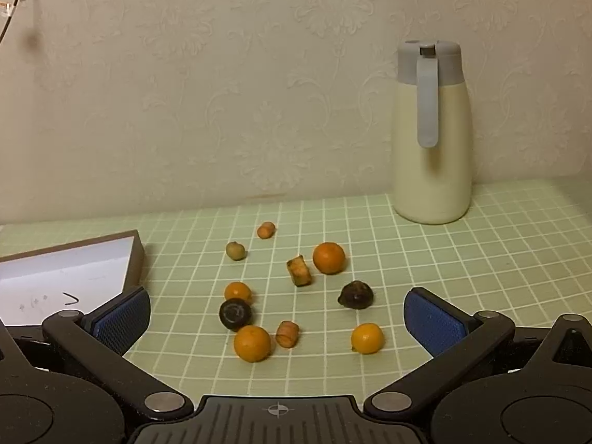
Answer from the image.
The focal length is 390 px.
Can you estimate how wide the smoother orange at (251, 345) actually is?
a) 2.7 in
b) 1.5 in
b
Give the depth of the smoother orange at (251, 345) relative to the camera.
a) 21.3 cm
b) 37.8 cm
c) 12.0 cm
b
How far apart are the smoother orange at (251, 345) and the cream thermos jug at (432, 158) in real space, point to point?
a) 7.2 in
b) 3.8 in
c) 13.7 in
c
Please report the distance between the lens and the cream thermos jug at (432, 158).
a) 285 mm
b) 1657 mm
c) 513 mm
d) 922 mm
c
